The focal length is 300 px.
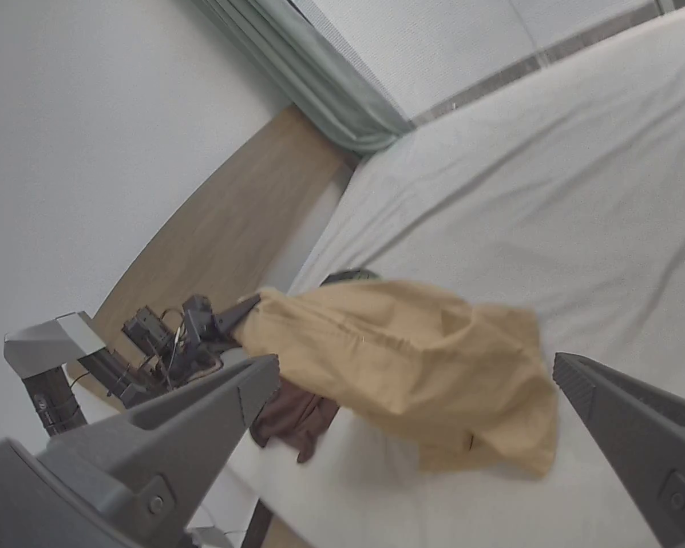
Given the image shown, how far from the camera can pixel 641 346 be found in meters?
0.239

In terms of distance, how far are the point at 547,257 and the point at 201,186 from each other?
1.133m

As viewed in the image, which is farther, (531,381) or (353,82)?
(353,82)

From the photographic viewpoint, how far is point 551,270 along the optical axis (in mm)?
391

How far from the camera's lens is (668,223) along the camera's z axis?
0.829 feet

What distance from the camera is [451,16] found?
849 millimetres

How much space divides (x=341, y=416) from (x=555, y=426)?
1.315 feet

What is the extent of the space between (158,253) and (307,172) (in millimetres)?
714

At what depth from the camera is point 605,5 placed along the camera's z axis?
0.508 metres

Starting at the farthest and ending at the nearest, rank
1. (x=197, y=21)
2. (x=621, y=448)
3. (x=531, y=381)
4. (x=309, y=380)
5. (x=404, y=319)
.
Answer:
(x=197, y=21), (x=404, y=319), (x=309, y=380), (x=531, y=381), (x=621, y=448)

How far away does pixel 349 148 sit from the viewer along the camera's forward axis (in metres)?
1.392

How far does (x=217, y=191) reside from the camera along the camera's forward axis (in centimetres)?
110.0

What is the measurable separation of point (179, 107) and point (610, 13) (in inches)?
70.55

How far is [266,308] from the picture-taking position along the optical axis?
0.394 meters

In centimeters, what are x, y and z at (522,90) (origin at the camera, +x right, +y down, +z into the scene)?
(61.0, -62.7, 76.5)

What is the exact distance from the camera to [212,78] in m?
1.139

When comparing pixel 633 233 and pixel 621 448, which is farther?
pixel 633 233

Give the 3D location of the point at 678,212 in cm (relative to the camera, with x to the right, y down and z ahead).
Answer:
(47.0, -6.0, 24.2)

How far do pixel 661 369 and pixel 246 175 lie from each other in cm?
132.1

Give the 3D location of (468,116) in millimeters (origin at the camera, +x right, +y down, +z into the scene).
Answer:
(467, -596, 949)

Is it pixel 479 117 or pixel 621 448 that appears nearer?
pixel 621 448

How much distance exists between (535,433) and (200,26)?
184.3cm

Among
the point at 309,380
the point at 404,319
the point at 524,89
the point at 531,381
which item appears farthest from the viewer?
the point at 524,89
